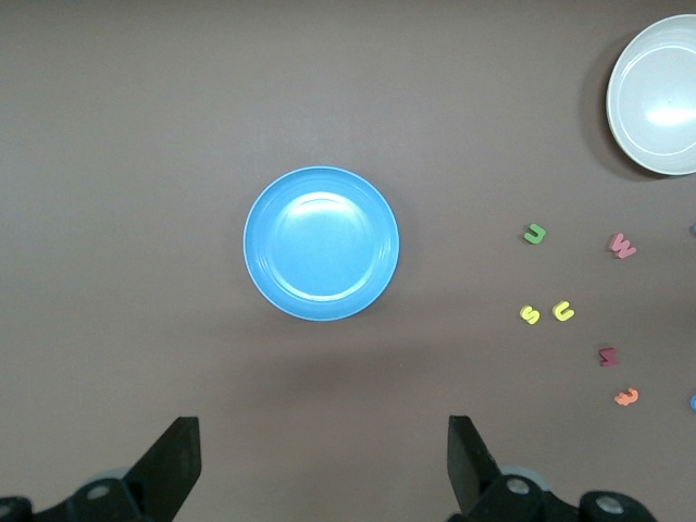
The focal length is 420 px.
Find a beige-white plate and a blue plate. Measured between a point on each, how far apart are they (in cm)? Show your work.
Beige-white plate: at (657, 98), depth ≈ 55.4 cm
Blue plate: at (322, 243), depth ≈ 55.3 cm
Difference across the image ≈ 48.3 cm
Depth difference = 55.4 − 55.3 = 0.1 cm
Straight-line distance = √(difference across the image² + depth difference²) = √(48.3² + 0.1²) = 48.3 cm
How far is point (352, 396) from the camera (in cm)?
58.4
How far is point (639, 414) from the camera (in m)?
0.608
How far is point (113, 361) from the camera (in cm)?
56.3
